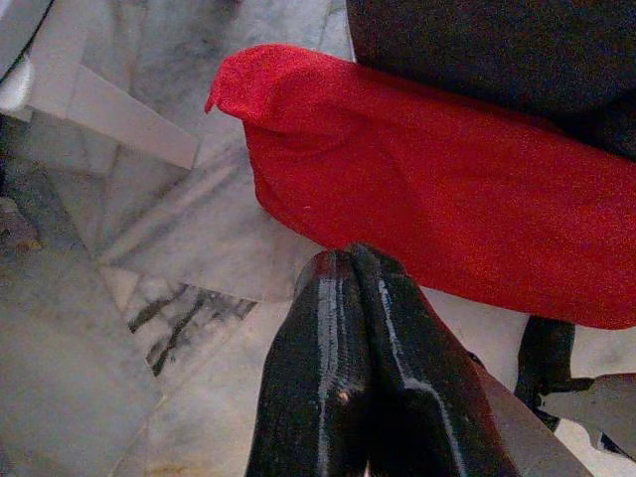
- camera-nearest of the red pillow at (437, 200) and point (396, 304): point (396, 304)
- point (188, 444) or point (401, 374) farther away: point (188, 444)
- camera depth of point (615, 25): 20.1 cm
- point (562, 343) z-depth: 60.0 cm
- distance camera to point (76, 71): 34.4 cm
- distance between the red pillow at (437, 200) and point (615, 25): 17.3 cm
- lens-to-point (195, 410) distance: 65.2 cm
